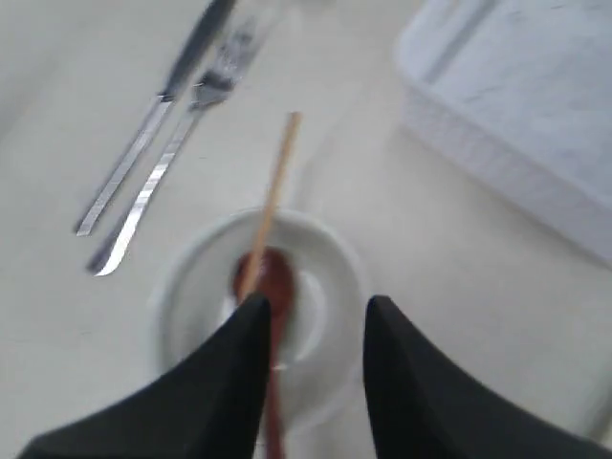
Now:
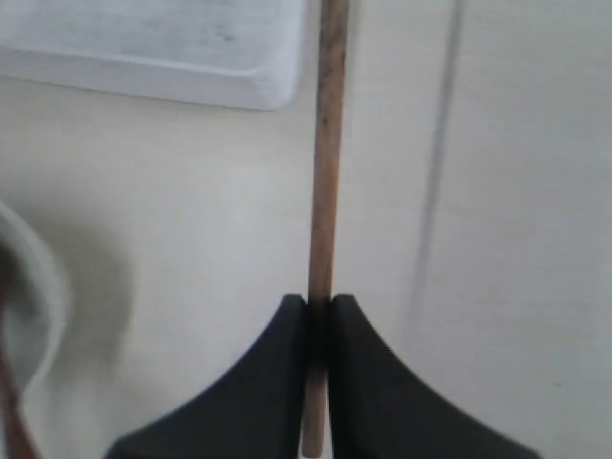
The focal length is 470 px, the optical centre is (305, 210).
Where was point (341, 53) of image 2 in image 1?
moved
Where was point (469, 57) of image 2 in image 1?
out of view
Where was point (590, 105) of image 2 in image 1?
out of view
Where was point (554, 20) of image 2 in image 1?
out of view
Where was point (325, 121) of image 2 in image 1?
moved
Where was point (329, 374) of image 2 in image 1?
on the gripper
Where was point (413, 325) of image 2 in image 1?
out of view
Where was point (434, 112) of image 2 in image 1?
out of view
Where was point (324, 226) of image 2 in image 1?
moved
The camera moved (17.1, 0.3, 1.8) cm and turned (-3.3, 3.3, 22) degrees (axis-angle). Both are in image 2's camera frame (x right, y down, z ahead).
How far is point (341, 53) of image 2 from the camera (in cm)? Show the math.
Match in image 1: it moved, so can't triangulate
Depth ≈ 9.9 cm
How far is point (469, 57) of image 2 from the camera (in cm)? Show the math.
Match in image 1: out of view, so can't triangulate
Depth ≈ 27.6 cm
